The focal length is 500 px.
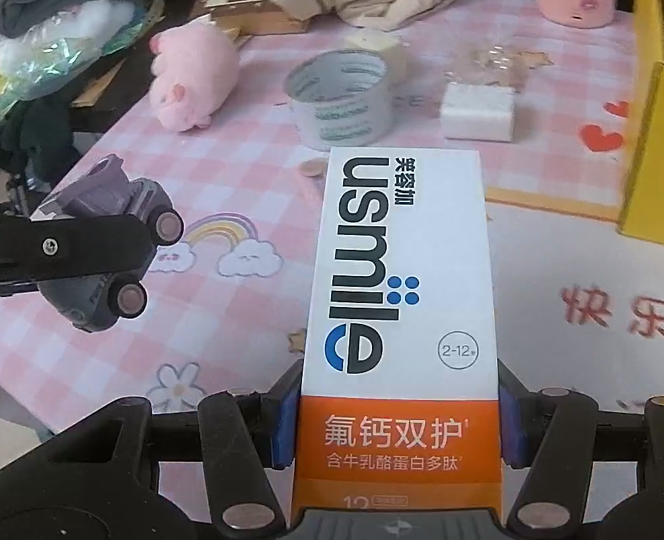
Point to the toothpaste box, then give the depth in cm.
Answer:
(402, 287), 12.8 cm

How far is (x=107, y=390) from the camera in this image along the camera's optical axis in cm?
28.0

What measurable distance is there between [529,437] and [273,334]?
204mm

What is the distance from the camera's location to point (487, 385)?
0.113 metres

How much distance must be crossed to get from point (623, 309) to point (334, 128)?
22.9 centimetres

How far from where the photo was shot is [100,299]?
0.156m

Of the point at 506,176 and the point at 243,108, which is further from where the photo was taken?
the point at 243,108

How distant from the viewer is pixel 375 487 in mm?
104

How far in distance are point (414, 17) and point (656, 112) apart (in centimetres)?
35.7

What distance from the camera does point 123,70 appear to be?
20.99 inches

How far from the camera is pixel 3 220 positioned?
0.104m

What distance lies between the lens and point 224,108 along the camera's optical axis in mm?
448

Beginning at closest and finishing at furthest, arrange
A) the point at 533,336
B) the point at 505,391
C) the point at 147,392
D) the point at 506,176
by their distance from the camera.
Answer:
the point at 505,391 < the point at 533,336 < the point at 147,392 < the point at 506,176

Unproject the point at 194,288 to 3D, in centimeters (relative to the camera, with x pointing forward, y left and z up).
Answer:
(31.5, 8.8, -1.2)

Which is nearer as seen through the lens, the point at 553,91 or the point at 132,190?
the point at 132,190

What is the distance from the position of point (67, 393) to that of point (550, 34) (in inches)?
20.32

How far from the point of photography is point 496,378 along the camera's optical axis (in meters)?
0.113

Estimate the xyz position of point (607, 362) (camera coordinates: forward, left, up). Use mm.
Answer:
(222, -136, -48)
